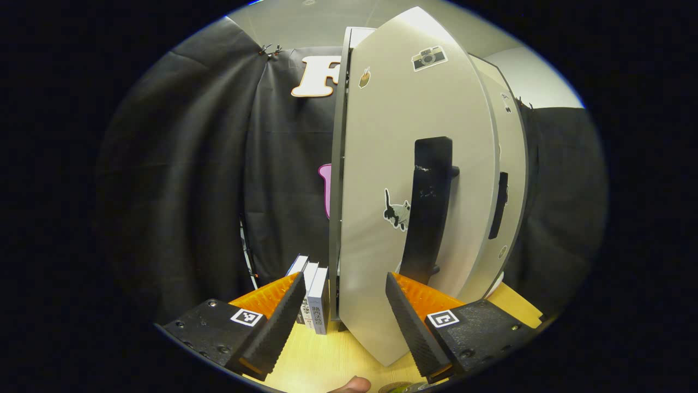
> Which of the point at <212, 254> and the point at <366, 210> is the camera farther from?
The point at <212, 254>
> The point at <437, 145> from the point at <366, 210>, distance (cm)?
Around 12.7cm
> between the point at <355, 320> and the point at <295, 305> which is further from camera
The point at <355, 320>
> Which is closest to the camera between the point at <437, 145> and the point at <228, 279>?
The point at <437, 145>
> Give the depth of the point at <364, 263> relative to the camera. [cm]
Around 20.9cm
